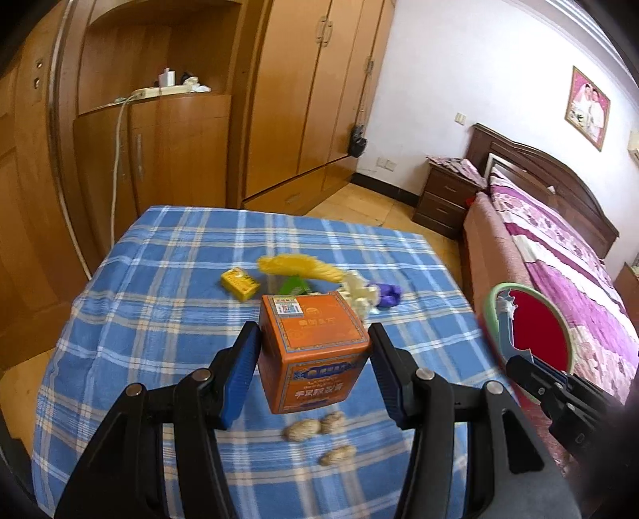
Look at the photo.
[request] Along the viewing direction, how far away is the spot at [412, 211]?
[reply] Roughly 81.0in from the viewpoint.
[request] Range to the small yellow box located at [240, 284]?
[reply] Somewhere near 10.8in.
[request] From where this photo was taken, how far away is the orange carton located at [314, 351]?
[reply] Depth: 3.7in.
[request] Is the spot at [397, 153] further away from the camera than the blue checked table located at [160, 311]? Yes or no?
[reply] yes
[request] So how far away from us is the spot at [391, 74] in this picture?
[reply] 62.4in from the camera.
